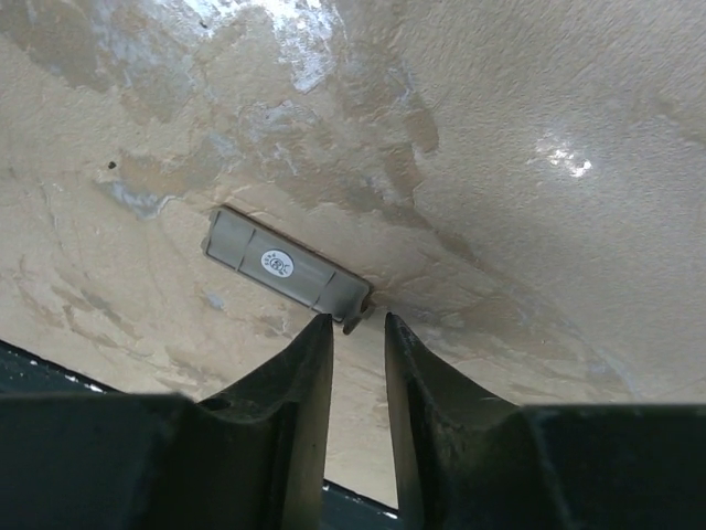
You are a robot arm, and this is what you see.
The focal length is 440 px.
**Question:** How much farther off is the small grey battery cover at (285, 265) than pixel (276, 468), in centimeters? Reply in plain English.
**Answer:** The small grey battery cover at (285, 265) sits 8.7 cm further back.

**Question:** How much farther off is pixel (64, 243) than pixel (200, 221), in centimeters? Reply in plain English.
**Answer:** Pixel (64, 243) sits 2.3 cm further back.

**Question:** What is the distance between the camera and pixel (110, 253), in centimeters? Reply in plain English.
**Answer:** Roughly 16.5 cm from the viewpoint.

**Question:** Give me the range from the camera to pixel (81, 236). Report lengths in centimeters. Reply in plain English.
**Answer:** Its depth is about 16.3 cm.

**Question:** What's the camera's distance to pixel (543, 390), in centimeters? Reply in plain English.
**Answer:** I'd say 15.9 cm.

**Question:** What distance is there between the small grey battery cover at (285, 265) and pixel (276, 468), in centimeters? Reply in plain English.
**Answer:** About 9.2 cm.

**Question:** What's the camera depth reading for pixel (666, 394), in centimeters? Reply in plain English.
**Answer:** I'd estimate 14.7 cm.

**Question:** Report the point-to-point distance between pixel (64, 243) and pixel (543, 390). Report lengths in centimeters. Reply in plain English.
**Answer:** Roughly 19.1 cm.

